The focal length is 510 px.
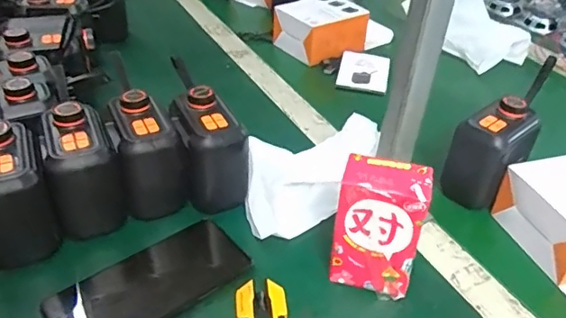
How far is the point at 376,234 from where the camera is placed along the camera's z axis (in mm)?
389

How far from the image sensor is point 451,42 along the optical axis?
30.55 inches

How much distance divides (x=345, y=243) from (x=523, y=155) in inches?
8.45

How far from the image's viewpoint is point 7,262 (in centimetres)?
42.6

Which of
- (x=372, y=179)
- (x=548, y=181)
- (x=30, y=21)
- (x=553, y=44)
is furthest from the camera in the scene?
(x=553, y=44)

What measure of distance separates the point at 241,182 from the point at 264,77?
0.275 metres

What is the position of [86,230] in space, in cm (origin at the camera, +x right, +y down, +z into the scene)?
(-17.3, 6.3, 45.2)

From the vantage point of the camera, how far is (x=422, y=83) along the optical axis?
439 millimetres

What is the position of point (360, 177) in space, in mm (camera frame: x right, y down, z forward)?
(57, 13, 372)

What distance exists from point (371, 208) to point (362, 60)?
43.5 centimetres

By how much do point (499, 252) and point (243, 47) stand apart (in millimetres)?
488

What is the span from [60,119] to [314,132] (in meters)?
0.296

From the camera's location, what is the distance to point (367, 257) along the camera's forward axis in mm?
403

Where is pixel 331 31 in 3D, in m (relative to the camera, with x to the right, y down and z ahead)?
(0.071, -0.188, 0.752)

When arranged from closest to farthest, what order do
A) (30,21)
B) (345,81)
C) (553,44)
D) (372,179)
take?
1. (372,179)
2. (30,21)
3. (345,81)
4. (553,44)

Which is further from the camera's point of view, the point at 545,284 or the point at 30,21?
the point at 30,21

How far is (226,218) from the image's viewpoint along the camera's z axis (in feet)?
1.567

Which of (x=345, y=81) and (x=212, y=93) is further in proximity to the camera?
(x=345, y=81)

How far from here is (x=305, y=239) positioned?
467mm

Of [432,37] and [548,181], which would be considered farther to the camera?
[548,181]

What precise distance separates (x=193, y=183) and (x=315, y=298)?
0.510 ft

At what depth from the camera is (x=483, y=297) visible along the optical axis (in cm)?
42.4

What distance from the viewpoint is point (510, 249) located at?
50.8cm
